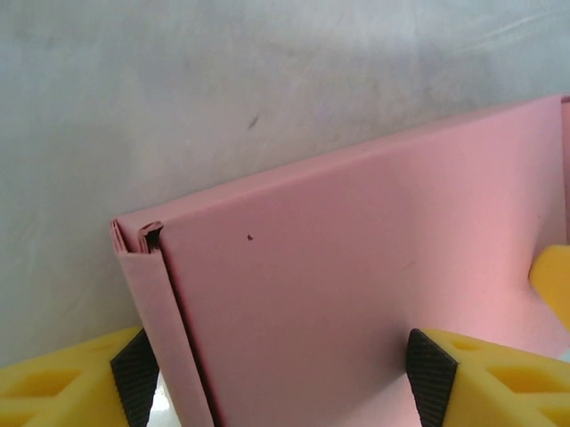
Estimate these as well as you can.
Operator: Could you estimate how far pixel (482, 48) is from the camera?
Options: 0.32 meters | 0.16 meters | 0.08 meters
Robot: 0.16 meters
Operator: More than 0.037 meters between the camera and pixel (313, 258)?
Options: No | Yes
Robot: Yes
Operator: For this image, determine the depth of pixel (392, 398).
Options: 0.21 meters | 0.10 meters | 0.44 meters
Robot: 0.10 meters
Operator: depth of pixel (253, 168)
Options: 0.22 meters | 0.11 meters
Robot: 0.11 meters
Operator: From the camera's point of view, is pixel (548, 135) more than 0.16 meters away?
Options: No | Yes
Robot: No
Operator: How far does the camera sit from pixel (389, 325)?
Options: 0.42 meters | 0.20 meters | 0.09 meters
Robot: 0.09 meters
Operator: Determine the distance from pixel (548, 135) to pixel (253, 168).
Options: 0.16 meters | 0.10 meters | 0.04 meters | 0.07 meters
Robot: 0.10 meters
Operator: how far between pixel (392, 398) and pixel (389, 325)
Options: 0.04 meters | 0.02 meters
Robot: 0.02 meters
